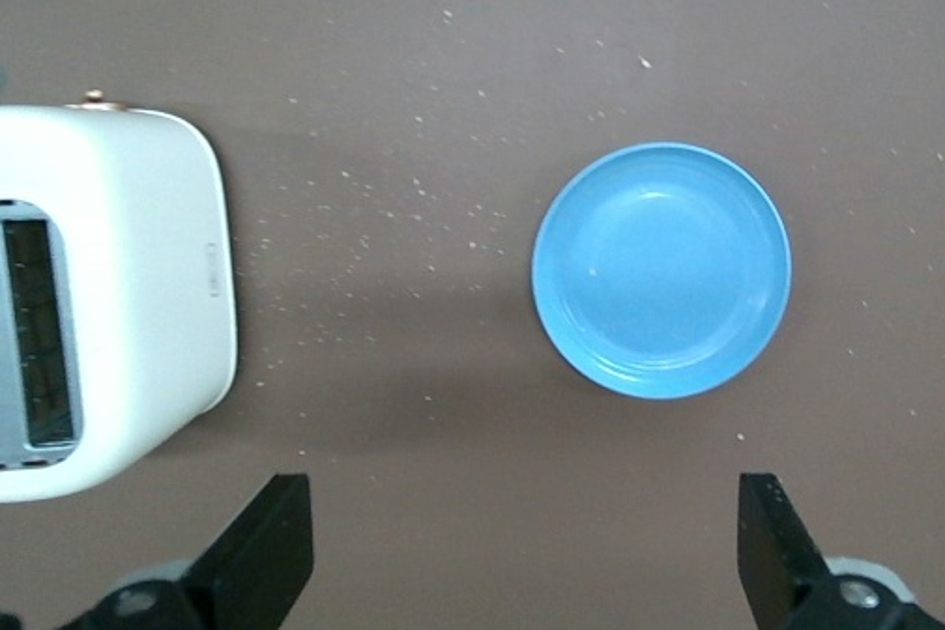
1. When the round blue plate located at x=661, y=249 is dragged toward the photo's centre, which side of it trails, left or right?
right
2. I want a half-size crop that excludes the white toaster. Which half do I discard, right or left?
left
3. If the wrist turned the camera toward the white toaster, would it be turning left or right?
left
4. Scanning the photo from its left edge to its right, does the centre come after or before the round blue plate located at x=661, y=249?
before
